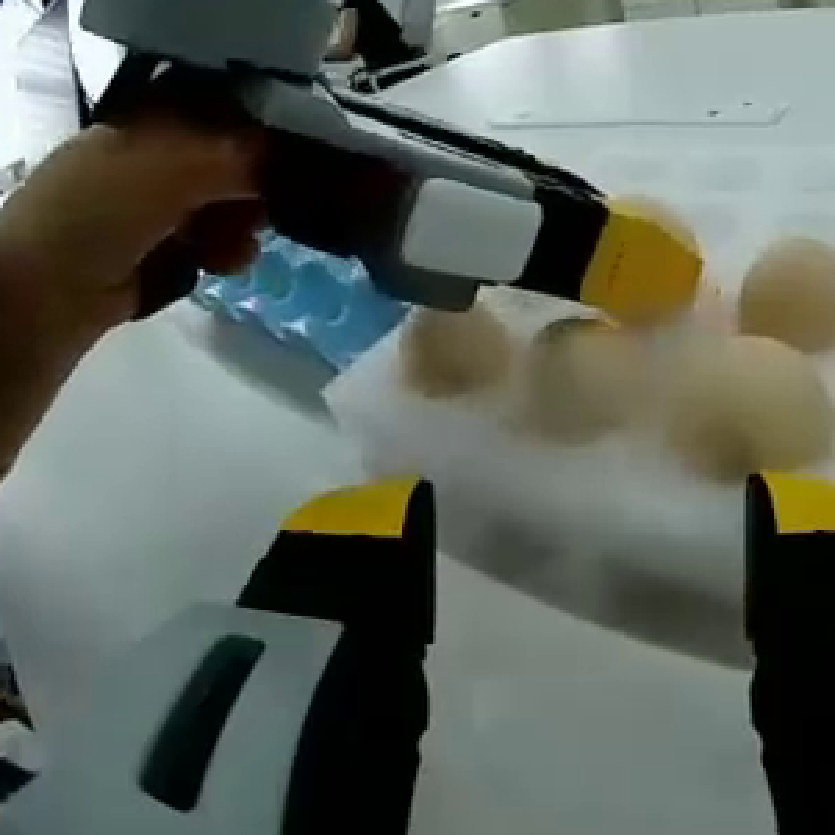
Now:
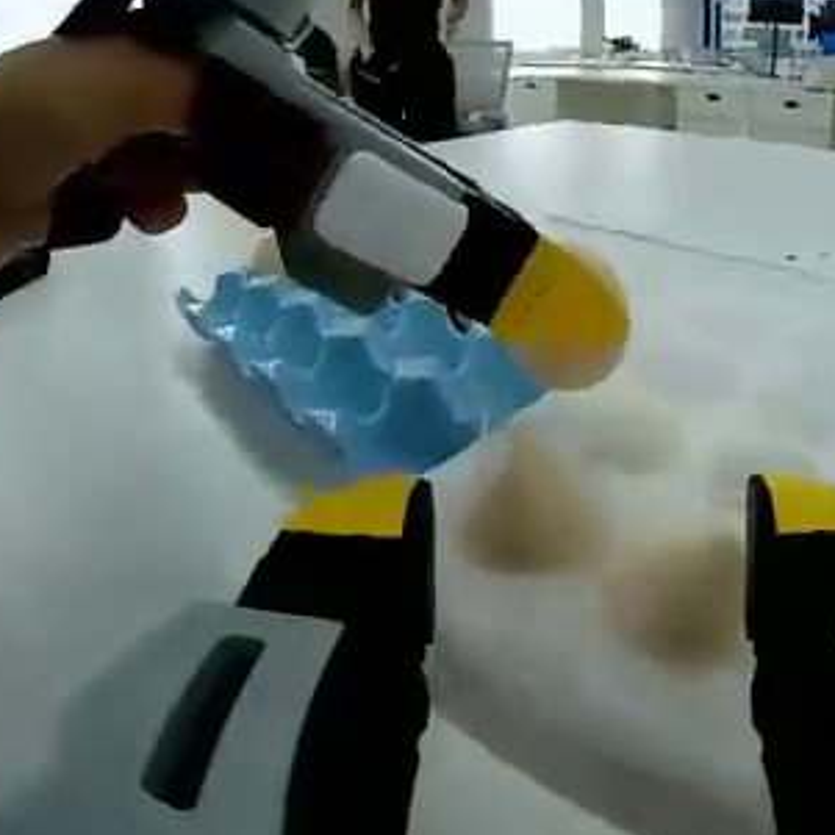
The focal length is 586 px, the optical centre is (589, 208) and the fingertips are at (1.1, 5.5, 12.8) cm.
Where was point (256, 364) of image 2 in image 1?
[287, 327]
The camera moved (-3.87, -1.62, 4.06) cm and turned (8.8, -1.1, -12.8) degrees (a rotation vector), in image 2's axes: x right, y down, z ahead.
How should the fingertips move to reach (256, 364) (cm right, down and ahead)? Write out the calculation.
Same point in image 1: (287, 327)
Lens distortion: too large to triangulate
Depth ≈ 22.1 cm
Right of the camera ≈ -14.6 cm
Down from the camera ≈ 6.9 cm
From the fingertips = (right, down, depth) − fingertips = (-14.6, 6.9, 22.1) − (1.1, 5.5, 12.8) = (-15.7, 1.4, 9.3) cm
Would closing now pinch that exact spot? no
